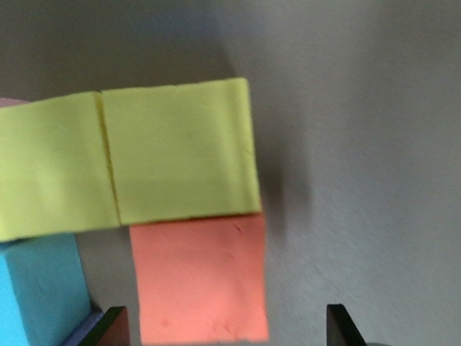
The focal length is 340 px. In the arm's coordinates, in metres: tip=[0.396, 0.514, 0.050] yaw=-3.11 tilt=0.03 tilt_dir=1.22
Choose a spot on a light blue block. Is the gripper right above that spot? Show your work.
Light blue block: at (29, 293)
Spot straight below the gripper: (228, 309)
Gap right in the picture ≈ -0.100 m
Gap up in the picture ≈ 0.007 m
Picture right, in the arm's axes = (cos(yaw), sin(yaw)) = (cos(-3.11), sin(-3.11)) = (-1.000, -0.032)
Picture up, in the arm's axes = (-sin(yaw), cos(yaw)) = (0.032, -1.000)
Move = gap right · picture right + gap up · picture up = -0.100 · (-1.000, -0.032) + 0.007 · (0.032, -1.000) = (0.100, -0.004) m
Target = tip + move = (0.396, 0.514) + (0.100, -0.004) = (0.496, 0.510) m
Length of the move = √(0.100² + (-0.004)²) = 0.100 m
Lined up (within 0.02 m)? 0.100 ≥ 0.02, so no
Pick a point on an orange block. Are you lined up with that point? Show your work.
Orange block: at (199, 267)
Spot straight below the gripper: (228, 309)
Gap right in the picture ≈ -0.013 m
Gap up in the picture ≈ 0.023 m
Picture right, in the arm's axes = (cos(yaw), sin(yaw)) = (cos(-3.11), sin(-3.11)) = (-1.000, -0.032)
Picture up, in the arm's axes = (-sin(yaw), cos(yaw)) = (0.032, -1.000)
Move = gap right · picture right + gap up · picture up = -0.013 · (-1.000, -0.032) + 0.023 · (0.032, -1.000) = (0.014, -0.023) m
Target = tip + move = (0.396, 0.514) + (0.014, -0.023) = (0.410, 0.491) m
Length of the move = √(0.014² + (-0.023)²) = 0.027 m
Lined up (within 0.02 m)? 0.027 ≥ 0.02, so no
